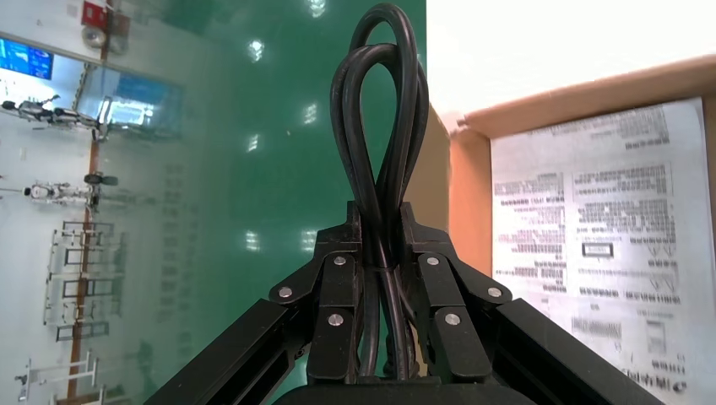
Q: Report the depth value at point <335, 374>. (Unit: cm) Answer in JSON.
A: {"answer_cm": 7.7}
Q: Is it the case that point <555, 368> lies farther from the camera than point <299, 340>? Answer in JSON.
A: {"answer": false}
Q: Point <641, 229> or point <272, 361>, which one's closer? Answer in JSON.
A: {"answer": "point <272, 361>"}
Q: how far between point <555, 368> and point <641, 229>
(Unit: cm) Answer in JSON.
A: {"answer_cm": 23.9}
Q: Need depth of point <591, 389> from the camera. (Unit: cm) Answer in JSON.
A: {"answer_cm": 7.4}
